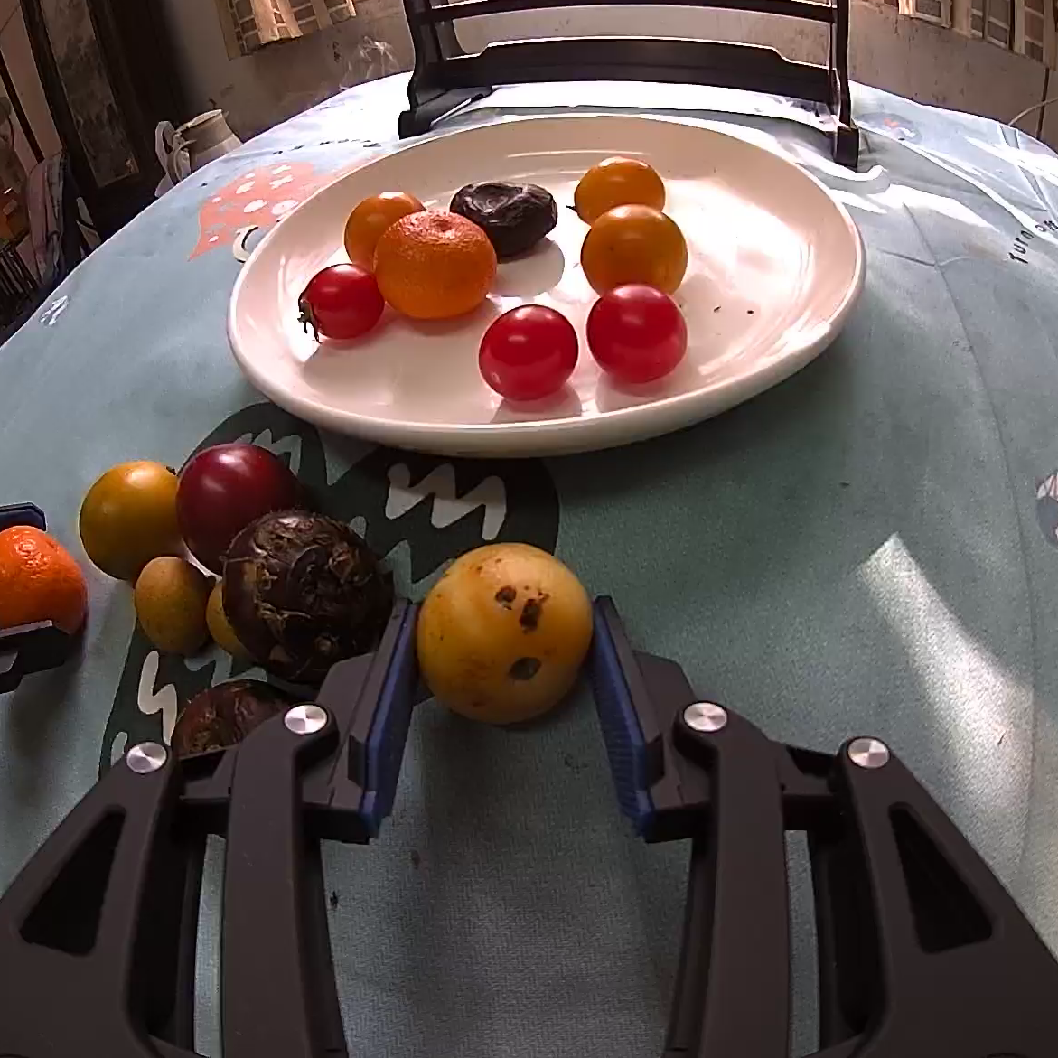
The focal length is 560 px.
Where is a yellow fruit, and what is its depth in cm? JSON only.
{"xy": [502, 635], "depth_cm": 10.2}
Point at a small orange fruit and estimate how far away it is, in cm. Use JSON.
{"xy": [432, 260], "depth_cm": 18.1}
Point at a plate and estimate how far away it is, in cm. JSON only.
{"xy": [773, 276], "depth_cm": 19.2}
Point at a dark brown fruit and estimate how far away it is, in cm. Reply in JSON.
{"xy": [517, 215], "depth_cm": 21.2}
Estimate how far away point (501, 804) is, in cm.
10.8
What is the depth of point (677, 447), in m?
0.156
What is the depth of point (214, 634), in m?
0.131
